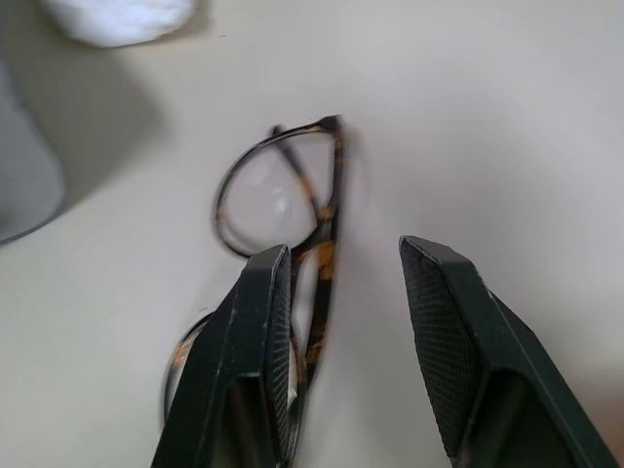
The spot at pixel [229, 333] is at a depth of 64 mm.
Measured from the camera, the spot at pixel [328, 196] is 157 mm away.
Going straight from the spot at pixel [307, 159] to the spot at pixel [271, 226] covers 34 mm.
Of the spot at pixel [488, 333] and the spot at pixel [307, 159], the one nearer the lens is the spot at pixel [488, 333].
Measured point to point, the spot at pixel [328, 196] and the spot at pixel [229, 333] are 101 mm apart.
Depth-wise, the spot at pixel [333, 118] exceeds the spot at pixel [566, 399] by 110 mm.
